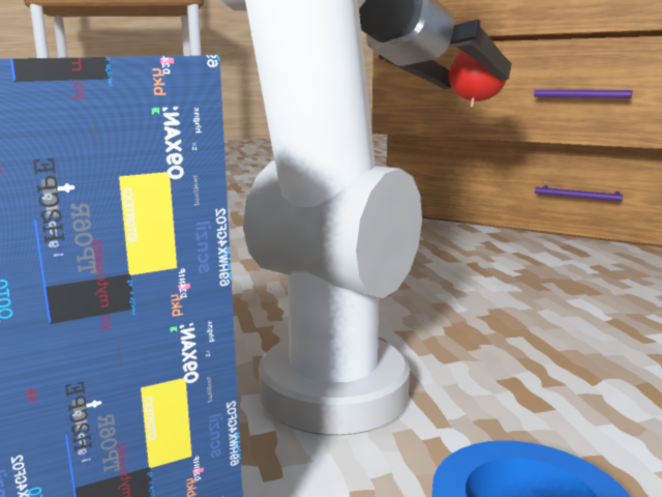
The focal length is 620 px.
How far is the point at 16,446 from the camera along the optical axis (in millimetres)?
280

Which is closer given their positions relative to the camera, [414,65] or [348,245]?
[348,245]

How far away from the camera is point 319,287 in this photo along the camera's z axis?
499 mm

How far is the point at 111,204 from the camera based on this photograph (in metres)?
0.272

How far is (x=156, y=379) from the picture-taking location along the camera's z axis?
12.00 inches

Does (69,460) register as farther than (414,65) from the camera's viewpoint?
No

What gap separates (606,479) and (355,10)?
34.3 cm

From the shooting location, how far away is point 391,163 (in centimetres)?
118.3

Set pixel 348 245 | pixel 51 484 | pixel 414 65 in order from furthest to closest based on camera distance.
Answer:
pixel 414 65, pixel 348 245, pixel 51 484

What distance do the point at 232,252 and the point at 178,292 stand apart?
69.7 centimetres

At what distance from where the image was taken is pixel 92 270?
27.6 centimetres

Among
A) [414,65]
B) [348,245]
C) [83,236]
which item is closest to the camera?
[83,236]

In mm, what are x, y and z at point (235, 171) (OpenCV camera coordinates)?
(-265, -214, 1708)

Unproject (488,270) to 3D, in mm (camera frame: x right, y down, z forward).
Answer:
(225, 32, 903)

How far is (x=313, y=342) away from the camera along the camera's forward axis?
51.5 centimetres

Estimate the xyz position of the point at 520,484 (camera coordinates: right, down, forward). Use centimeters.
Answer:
(12.3, 15.3, 41.0)

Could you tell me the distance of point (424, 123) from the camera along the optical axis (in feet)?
3.465

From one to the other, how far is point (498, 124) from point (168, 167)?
80.9 cm

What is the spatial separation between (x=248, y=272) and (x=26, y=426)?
616mm

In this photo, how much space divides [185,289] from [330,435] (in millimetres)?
257

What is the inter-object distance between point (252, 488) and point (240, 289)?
0.408 m

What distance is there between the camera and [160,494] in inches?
12.70
